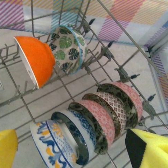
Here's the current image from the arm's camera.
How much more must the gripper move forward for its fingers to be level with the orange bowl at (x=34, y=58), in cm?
17.3
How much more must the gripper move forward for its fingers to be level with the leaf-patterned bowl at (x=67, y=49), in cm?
33.0
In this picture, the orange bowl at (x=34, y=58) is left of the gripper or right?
left
